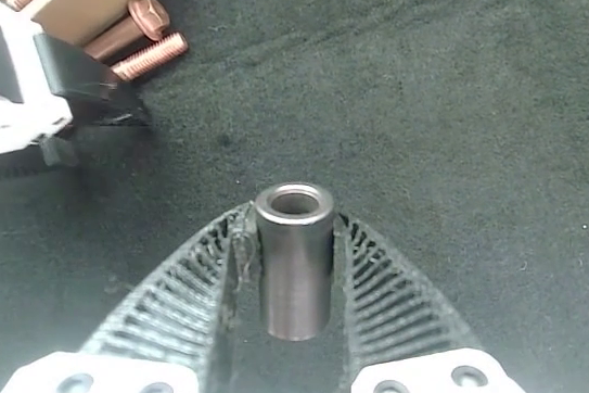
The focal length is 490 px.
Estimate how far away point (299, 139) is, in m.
0.223
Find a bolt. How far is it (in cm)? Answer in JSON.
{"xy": [148, 21], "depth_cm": 22.2}
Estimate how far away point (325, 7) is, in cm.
22.4
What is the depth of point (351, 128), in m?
0.219
